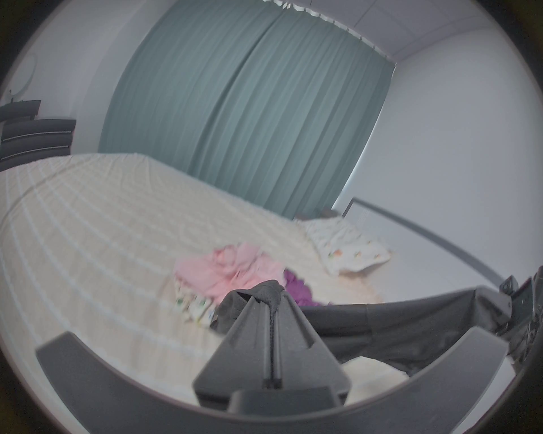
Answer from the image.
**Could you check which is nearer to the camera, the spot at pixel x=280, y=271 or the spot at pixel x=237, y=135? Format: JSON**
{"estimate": "spot at pixel x=280, y=271"}

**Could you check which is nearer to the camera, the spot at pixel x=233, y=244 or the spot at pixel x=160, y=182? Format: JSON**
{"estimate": "spot at pixel x=233, y=244"}

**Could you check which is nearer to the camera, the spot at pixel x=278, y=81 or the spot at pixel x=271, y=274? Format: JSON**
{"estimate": "spot at pixel x=271, y=274"}

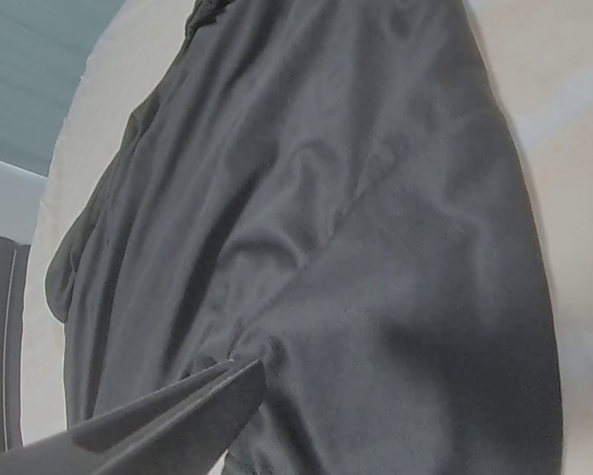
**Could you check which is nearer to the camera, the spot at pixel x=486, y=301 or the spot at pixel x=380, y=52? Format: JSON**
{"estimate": "spot at pixel x=486, y=301"}

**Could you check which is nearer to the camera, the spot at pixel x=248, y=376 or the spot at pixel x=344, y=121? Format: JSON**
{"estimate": "spot at pixel x=248, y=376"}

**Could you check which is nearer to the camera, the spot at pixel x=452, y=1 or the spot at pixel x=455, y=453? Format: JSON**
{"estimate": "spot at pixel x=455, y=453"}

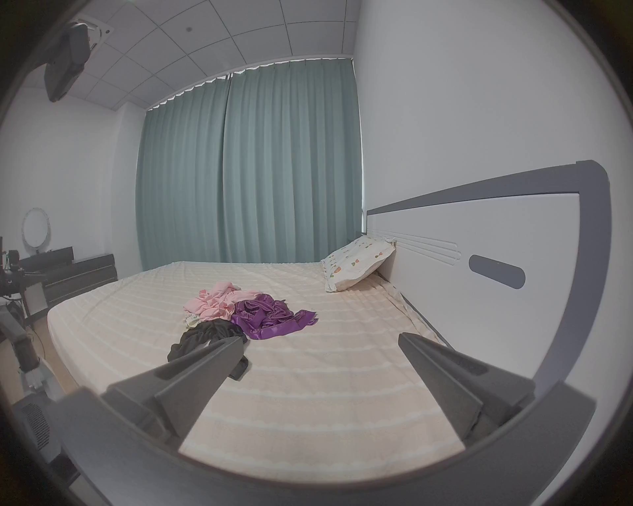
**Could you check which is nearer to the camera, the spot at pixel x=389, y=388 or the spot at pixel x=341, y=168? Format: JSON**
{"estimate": "spot at pixel x=389, y=388"}

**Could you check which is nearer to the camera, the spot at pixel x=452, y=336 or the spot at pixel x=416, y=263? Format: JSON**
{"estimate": "spot at pixel x=452, y=336"}

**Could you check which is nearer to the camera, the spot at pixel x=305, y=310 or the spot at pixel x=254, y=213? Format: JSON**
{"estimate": "spot at pixel x=305, y=310"}

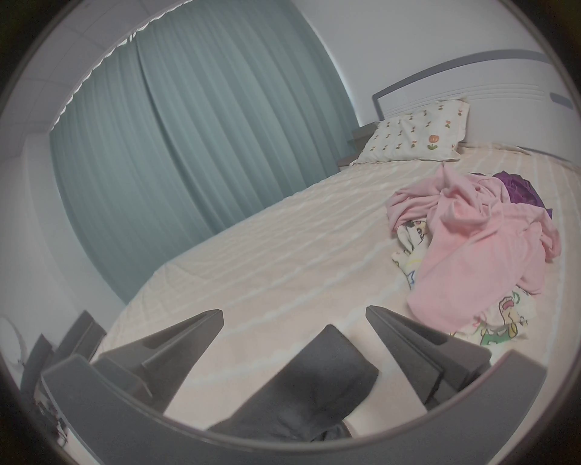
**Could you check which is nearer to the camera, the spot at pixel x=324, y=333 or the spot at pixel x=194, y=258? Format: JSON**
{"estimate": "spot at pixel x=324, y=333"}

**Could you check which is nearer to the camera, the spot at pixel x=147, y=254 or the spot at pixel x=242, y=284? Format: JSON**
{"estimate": "spot at pixel x=242, y=284"}

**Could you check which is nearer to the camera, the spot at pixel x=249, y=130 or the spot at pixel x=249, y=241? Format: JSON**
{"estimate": "spot at pixel x=249, y=241"}

